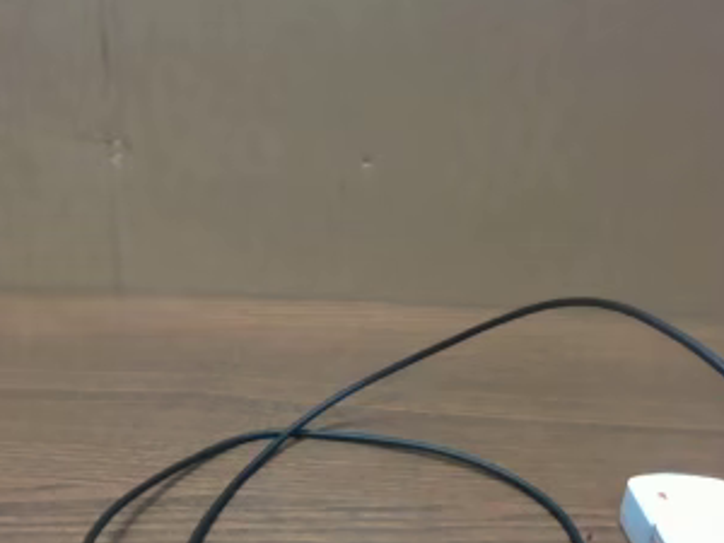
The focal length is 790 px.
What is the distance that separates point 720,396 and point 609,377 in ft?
0.225

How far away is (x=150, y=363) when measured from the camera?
524 mm

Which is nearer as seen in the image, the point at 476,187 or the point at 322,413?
the point at 322,413

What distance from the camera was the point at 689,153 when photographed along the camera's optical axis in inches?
24.06

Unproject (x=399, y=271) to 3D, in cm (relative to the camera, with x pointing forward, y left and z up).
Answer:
(63.6, -2.8, -0.1)

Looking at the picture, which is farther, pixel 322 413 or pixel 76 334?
pixel 76 334

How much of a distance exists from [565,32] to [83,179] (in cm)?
37.2

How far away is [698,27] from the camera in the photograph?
58.1 centimetres

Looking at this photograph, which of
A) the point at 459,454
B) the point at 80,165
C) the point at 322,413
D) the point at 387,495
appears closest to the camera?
the point at 387,495

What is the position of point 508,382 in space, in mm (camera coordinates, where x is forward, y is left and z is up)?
(530, -96, -75)

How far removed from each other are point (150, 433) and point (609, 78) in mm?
405

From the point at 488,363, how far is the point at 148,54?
331mm

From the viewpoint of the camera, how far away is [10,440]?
430mm

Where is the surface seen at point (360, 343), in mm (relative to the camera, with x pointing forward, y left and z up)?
(570, 2, -53)

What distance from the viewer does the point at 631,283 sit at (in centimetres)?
64.6

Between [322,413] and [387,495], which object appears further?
[322,413]

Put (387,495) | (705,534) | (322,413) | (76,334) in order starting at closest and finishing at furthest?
(705,534) → (387,495) → (322,413) → (76,334)

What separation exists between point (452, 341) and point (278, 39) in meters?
0.251

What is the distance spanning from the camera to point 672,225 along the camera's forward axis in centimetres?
63.0

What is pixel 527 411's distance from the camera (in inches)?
19.62

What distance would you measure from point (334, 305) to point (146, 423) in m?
0.216

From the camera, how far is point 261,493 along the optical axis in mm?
402

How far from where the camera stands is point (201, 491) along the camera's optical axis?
400 mm
